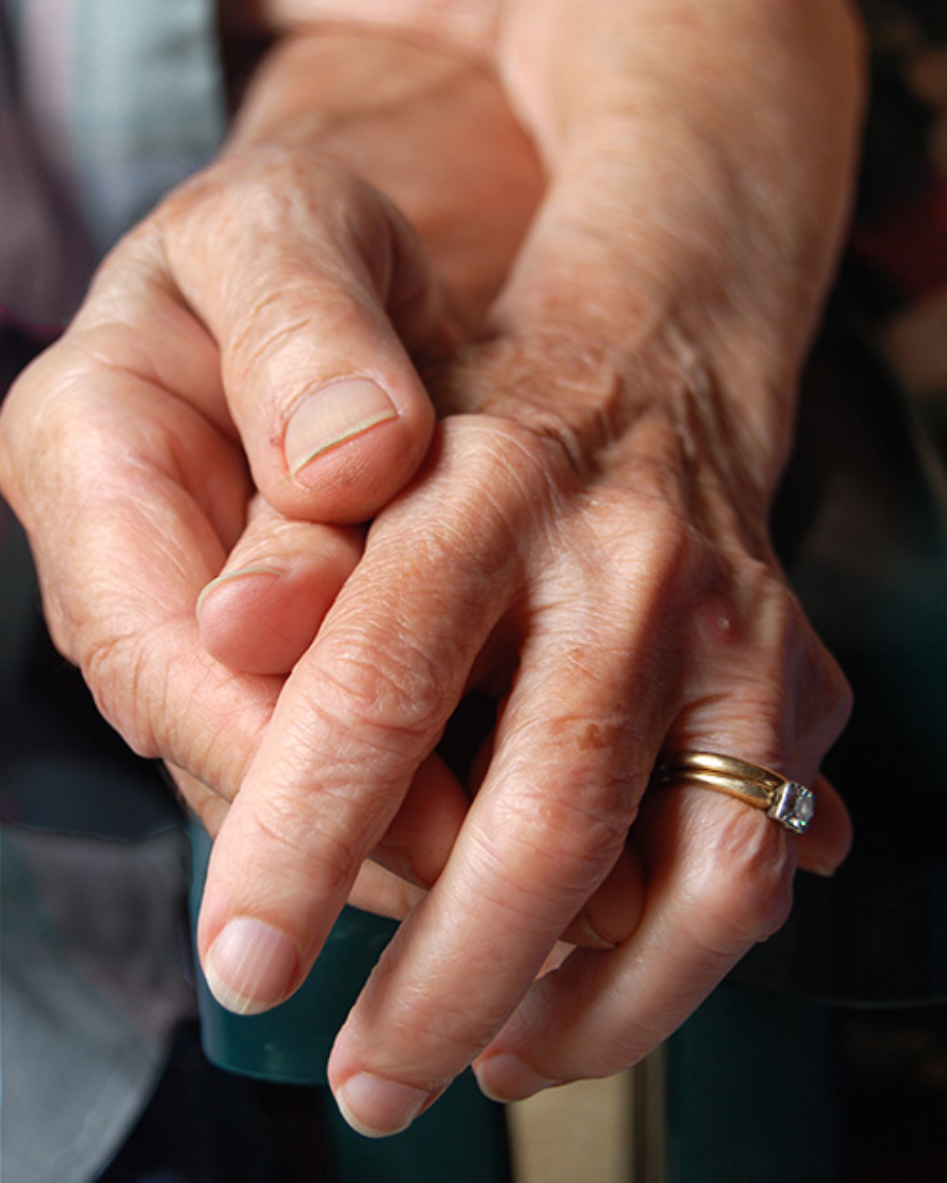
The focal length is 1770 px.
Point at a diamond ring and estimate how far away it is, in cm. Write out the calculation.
Pixel: (741, 784)
Edge pixels: (661, 759), (815, 809)
Apparent size = sqrt((815 - 661)^2 + (809 - 759)^2) = 162 px
Real size ≈ 2.1 cm
Distance = focal length * real size / apparent size = 1770 * 2.1 / 162 = 22.9 cm
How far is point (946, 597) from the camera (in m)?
0.297
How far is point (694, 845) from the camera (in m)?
0.228
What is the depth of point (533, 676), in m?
0.227
